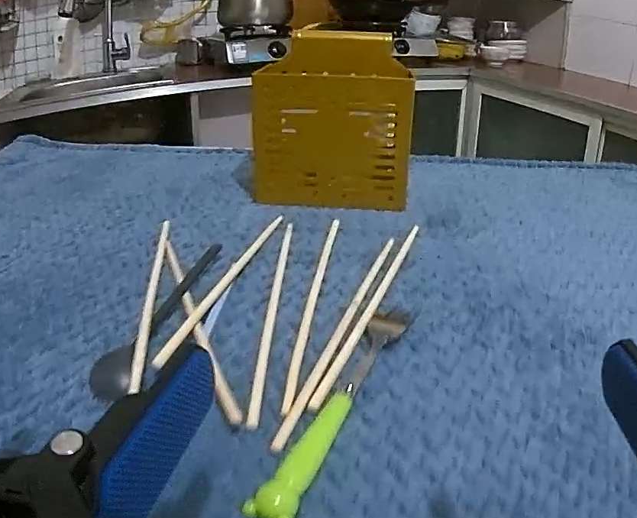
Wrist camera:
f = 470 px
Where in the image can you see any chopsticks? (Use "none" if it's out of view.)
(x=308, y=315)
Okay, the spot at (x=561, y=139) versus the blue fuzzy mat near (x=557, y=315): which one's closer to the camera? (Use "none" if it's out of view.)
the blue fuzzy mat near (x=557, y=315)
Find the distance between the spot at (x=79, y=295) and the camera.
32.7 cm
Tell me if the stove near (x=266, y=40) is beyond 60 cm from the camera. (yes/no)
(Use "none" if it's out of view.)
yes
